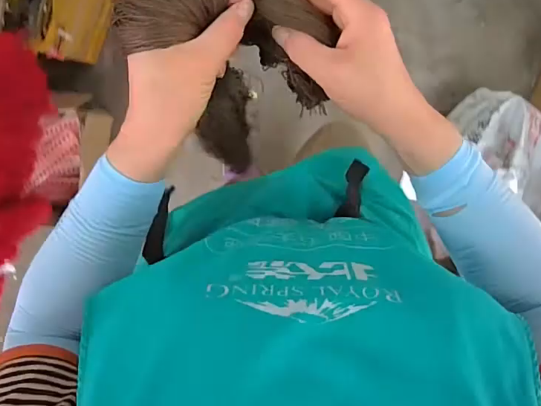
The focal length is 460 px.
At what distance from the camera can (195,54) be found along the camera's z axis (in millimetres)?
291

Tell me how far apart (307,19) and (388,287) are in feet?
0.625

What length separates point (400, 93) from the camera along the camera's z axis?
0.309 meters

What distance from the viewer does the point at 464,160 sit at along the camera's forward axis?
322 millimetres

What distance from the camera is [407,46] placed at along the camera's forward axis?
4.274 ft

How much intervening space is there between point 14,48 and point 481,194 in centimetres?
71.9

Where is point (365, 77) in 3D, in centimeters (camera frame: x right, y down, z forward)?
(6.7, -8.5, 30.4)

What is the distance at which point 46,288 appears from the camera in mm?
338

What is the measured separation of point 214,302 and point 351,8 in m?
0.208

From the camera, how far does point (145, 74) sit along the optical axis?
0.298 metres

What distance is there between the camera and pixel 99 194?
0.322 metres

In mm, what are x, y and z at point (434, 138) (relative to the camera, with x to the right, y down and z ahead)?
(121, -44, 321)

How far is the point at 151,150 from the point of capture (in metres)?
0.308

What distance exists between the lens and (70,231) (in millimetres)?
329

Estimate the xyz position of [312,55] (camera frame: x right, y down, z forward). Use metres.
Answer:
(0.030, -0.102, 0.308)
